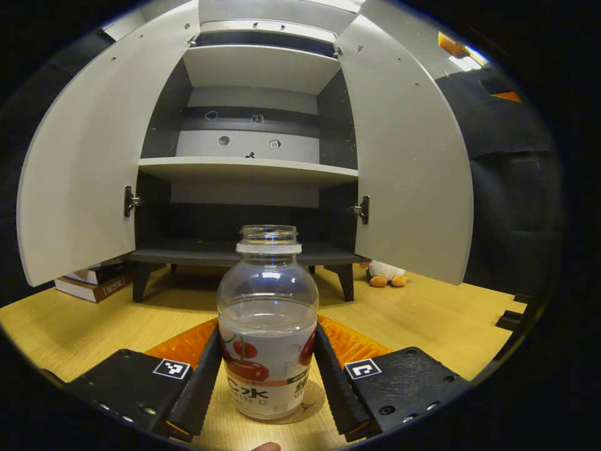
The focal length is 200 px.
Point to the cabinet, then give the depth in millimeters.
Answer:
[244, 170], 376 millimeters

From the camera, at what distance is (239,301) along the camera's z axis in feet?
0.319

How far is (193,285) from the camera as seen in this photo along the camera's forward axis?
1.525ft

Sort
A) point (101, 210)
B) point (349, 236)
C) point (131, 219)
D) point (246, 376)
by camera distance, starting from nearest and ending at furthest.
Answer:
point (246, 376)
point (101, 210)
point (131, 219)
point (349, 236)

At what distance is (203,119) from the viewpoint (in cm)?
53.0

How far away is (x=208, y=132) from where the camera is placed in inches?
21.31

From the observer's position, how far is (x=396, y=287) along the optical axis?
54.4 cm

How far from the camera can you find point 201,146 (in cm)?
54.4

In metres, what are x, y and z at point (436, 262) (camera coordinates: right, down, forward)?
(0.195, 0.056, 0.233)

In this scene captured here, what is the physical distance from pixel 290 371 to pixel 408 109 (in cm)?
40.3

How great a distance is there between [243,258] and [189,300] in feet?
1.263

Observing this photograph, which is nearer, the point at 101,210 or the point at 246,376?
the point at 246,376

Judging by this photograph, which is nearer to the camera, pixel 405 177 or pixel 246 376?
pixel 246 376

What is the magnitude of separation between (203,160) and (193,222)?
309 millimetres

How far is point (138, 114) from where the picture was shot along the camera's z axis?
0.207 metres

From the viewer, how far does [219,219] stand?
567 millimetres

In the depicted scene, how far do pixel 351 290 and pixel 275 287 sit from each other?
400mm

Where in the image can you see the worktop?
(57, 326)

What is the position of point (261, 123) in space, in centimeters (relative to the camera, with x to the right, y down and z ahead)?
(-11.9, -39.4, 59.0)
